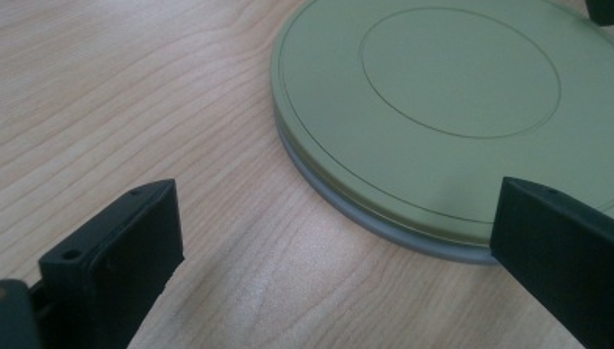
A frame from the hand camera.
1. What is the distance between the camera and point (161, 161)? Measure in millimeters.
135
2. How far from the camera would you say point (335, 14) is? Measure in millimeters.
163
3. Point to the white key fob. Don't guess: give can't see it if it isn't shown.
can't see it
